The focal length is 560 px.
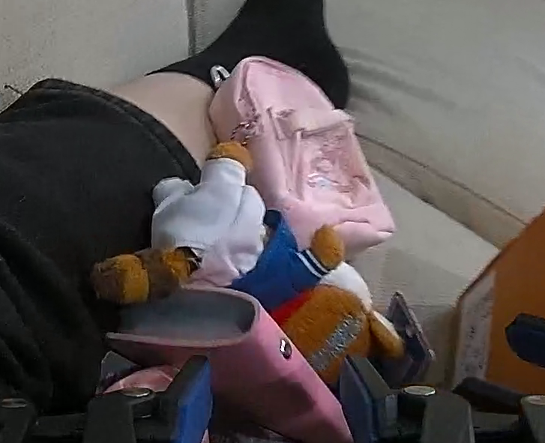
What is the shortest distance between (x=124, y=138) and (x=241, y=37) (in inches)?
7.56

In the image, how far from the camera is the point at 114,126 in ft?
0.715

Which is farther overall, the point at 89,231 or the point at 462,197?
the point at 462,197

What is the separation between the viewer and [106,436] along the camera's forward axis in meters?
0.080

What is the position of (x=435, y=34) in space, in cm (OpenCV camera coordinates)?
(15.8, -18.4, 50.7)

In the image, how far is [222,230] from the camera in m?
0.198

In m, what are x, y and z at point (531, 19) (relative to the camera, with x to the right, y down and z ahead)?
(0.306, -0.243, 0.583)

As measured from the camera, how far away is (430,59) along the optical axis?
472mm

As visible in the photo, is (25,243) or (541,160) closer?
(25,243)

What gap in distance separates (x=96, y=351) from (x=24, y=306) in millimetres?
33

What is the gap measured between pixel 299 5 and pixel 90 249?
0.996ft

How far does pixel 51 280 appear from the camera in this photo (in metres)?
0.150

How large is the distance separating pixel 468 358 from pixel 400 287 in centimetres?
6.3

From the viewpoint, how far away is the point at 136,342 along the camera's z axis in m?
0.168

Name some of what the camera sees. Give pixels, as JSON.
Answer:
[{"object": "pink case", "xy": [269, 378]}]

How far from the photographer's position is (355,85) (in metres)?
0.430

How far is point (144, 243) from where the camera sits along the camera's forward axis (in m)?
0.202

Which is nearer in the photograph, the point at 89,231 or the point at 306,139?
the point at 89,231
